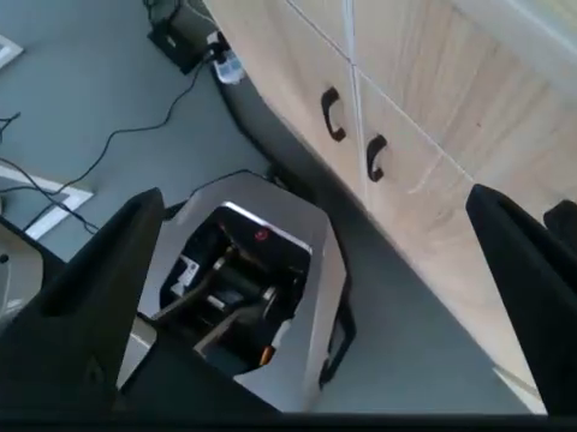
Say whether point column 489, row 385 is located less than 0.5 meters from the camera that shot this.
nope
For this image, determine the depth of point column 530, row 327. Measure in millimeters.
91 millimeters
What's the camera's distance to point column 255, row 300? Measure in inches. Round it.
37 inches
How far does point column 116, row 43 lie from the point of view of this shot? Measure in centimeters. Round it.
118 centimeters
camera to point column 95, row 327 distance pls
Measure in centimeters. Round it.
8 centimeters
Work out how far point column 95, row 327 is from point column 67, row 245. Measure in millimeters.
1232 millimeters
